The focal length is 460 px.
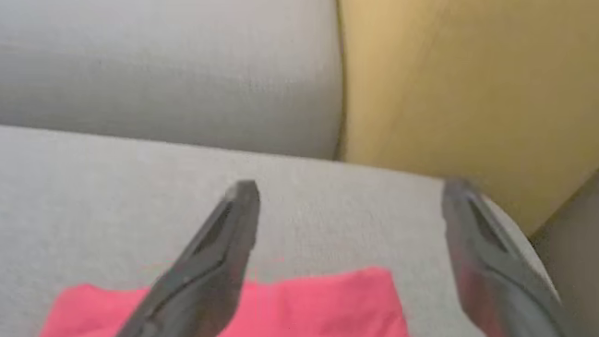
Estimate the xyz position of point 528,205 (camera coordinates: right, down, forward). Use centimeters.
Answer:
(27.6, 4.5, 52.7)

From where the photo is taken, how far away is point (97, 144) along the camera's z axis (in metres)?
0.382

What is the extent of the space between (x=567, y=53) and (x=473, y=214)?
1.215 feet

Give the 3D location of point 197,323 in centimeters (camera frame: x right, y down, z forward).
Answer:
(-1.6, 2.5, 7.5)

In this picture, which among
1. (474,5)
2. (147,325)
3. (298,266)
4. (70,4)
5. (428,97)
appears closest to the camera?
(147,325)

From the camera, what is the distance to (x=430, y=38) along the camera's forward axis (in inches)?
16.54

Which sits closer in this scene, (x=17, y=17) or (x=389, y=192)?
(x=389, y=192)

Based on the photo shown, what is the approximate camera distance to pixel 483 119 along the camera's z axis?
0.439 metres

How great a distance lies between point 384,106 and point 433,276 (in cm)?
22.1

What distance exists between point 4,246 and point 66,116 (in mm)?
247

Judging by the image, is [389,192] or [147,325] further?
[389,192]

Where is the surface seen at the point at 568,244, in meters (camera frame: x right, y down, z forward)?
(0.365, 0.104, 0.588)

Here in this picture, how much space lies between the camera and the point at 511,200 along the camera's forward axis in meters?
0.516

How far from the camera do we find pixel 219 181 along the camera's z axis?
0.373m

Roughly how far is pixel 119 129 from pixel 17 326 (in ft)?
0.953

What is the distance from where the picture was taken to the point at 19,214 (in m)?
0.316

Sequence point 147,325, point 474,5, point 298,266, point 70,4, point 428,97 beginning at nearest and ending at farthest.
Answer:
1. point 147,325
2. point 298,266
3. point 474,5
4. point 428,97
5. point 70,4

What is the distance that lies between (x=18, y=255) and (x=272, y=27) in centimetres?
38.2

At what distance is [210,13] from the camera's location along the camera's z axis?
0.558 m

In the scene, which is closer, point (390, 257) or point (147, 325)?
point (147, 325)

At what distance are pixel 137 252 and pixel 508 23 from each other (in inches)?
13.41

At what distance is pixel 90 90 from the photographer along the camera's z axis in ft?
1.650

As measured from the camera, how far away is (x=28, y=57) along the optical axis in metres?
0.492
